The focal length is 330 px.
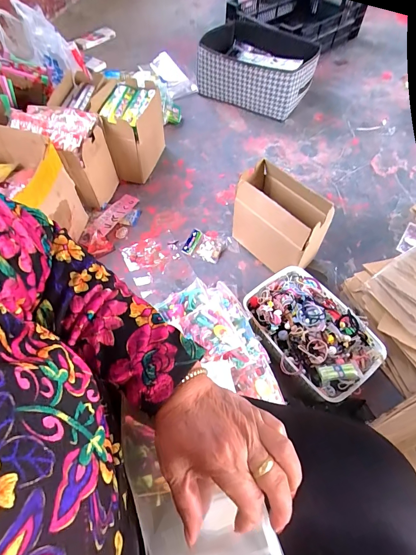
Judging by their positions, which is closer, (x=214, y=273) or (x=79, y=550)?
(x=79, y=550)

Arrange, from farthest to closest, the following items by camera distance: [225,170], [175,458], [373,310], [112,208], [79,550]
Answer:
[225,170]
[112,208]
[373,310]
[175,458]
[79,550]

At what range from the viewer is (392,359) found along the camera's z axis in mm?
762

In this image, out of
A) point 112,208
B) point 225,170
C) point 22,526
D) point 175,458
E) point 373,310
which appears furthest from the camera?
point 225,170

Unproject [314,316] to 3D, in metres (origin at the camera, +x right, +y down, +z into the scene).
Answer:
(0.230, 0.085, 0.703)

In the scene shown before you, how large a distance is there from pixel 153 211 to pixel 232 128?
19.57 inches

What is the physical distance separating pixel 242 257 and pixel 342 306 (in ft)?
1.00

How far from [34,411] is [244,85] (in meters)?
1.34

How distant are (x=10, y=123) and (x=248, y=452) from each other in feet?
3.49

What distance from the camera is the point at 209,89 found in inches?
50.84

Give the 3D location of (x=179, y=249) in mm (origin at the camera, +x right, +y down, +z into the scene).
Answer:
(-84, -82, 950)

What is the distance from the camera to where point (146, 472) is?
304mm

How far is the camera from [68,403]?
0.20 meters

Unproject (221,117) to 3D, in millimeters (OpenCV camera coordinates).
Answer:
(55, -632, 1284)

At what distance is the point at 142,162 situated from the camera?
1.03 metres

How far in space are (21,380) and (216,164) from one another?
1.07m

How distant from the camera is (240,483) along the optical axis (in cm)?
23.5

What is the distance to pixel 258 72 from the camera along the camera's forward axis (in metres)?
1.15

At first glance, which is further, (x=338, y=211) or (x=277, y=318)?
(x=338, y=211)

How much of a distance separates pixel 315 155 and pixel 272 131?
0.19 metres

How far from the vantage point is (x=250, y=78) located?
1176mm

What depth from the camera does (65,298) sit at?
0.30 meters

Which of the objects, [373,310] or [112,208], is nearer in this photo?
[373,310]
